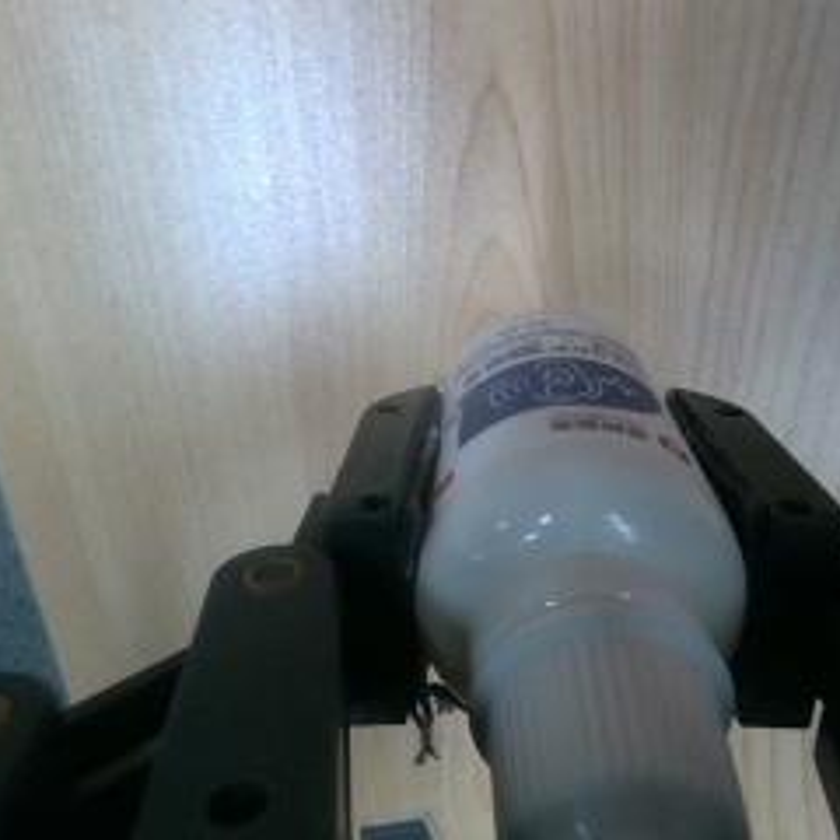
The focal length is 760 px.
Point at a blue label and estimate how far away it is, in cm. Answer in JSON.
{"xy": [544, 383], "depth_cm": 8.6}
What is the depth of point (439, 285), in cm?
16.4
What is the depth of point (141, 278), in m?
0.166
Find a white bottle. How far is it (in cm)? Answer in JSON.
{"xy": [582, 568], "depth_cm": 6.8}
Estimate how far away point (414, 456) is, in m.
0.089
